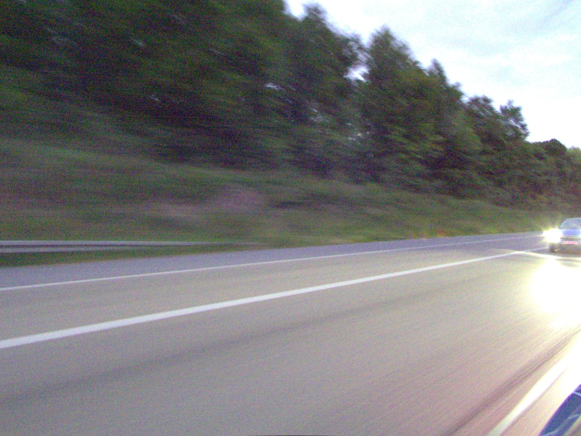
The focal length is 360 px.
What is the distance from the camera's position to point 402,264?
10492 mm

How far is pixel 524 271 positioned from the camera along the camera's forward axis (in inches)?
367

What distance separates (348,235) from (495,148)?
4403 cm

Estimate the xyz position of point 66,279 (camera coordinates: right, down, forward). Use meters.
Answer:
(-4.91, 1.30, 7.99)

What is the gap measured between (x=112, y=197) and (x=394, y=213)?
1781cm

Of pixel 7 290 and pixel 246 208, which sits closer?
pixel 7 290

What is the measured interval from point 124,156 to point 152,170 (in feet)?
6.94

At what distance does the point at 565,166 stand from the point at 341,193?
65573mm

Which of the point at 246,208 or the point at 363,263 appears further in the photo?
the point at 246,208

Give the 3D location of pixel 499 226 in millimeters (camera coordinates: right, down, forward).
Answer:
(19298, 736, 33070)

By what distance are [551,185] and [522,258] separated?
63973 millimetres

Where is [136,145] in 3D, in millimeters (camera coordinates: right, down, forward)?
(-7987, -3626, 18779)

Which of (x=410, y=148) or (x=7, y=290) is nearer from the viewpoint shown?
(x=7, y=290)

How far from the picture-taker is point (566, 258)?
1241 centimetres

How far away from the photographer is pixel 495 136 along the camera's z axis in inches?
2095

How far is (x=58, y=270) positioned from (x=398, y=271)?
336 inches

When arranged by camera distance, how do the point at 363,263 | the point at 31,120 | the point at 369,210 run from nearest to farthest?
the point at 363,263 → the point at 31,120 → the point at 369,210

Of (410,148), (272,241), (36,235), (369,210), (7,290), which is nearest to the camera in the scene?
(7,290)

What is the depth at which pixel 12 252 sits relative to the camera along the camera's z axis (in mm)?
10103

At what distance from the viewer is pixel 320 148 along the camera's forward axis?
2831 cm

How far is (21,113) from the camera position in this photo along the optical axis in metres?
15.7

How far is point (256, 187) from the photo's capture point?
1971 cm

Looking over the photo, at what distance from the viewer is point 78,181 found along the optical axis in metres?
13.6
